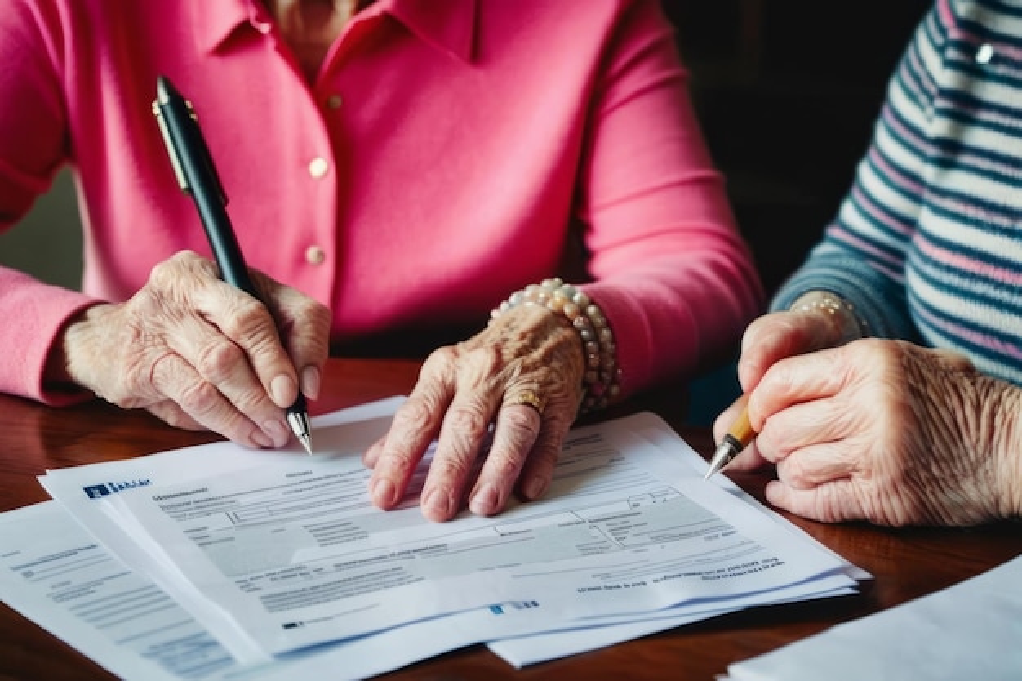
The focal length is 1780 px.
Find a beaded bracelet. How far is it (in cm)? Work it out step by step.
Position in the image: (586, 332)
Edge pixels: (541, 283), (619, 392)
Span in the image = √((619 − 541)² + (392 − 283)²) = 134 px
Physical span ≈ 5.2 cm
Depth = focal length × physical span ÷ span in the image = 1780 × 5.2 ÷ 134 = 69.1 cm
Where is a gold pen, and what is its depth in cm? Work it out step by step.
Position in the image: (732, 443)
Edge pixels: (707, 479), (748, 412)
Span in the image = √((748 − 707)² + (479 − 412)²) = 79 px
Physical span ≈ 2.7 cm
Depth = focal length × physical span ÷ span in the image = 1780 × 2.7 ÷ 79 = 60.8 cm
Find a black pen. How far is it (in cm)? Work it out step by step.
Position in the image: (211, 206)
Edge pixels: (159, 79), (309, 451)
Span in the image = √((309 − 159)² + (451 − 79)²) = 401 px
Physical span ≈ 15.1 cm
Depth = focal length × physical span ÷ span in the image = 1780 × 15.1 ÷ 401 = 67.0 cm
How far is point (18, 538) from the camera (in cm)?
55.9
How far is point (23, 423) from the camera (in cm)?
65.1
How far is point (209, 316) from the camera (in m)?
0.64
